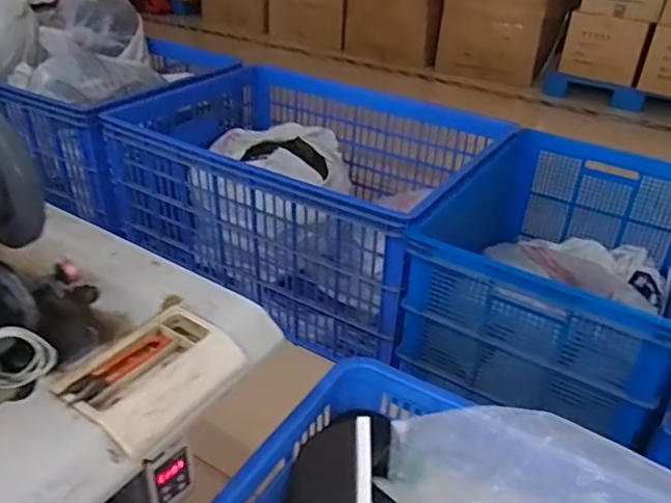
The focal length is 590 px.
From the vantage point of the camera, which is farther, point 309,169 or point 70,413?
point 309,169

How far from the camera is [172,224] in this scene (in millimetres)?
1802

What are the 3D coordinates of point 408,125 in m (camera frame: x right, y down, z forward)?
(0.262, -0.456, 2.122)

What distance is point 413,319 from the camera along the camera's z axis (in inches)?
53.43

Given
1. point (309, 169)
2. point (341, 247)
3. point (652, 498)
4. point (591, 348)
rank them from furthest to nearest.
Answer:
point (309, 169) → point (341, 247) → point (591, 348) → point (652, 498)

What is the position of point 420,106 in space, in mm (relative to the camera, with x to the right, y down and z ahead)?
(303, -516, 2093)

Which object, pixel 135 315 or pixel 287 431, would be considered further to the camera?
pixel 287 431

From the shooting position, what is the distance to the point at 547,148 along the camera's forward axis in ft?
5.86

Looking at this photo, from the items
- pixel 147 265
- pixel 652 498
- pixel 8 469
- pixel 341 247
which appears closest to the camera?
pixel 8 469

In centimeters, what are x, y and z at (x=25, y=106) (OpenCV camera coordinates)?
(-111.8, -52.3, 212.1)

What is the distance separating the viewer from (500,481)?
25.79 inches

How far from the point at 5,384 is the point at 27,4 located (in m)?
2.27

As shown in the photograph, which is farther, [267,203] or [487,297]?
[267,203]

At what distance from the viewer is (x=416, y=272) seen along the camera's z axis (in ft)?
4.31

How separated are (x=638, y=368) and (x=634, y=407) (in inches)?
3.41

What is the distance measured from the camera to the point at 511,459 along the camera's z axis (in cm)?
65.6

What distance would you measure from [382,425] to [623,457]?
0.26 m

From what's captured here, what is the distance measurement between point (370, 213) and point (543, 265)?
53.2 cm

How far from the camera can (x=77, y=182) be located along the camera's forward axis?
76.76 inches

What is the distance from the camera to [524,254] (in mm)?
1608

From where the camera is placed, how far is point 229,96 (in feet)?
7.25

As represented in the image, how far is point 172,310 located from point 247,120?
183.1cm

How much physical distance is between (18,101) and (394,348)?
5.543 feet
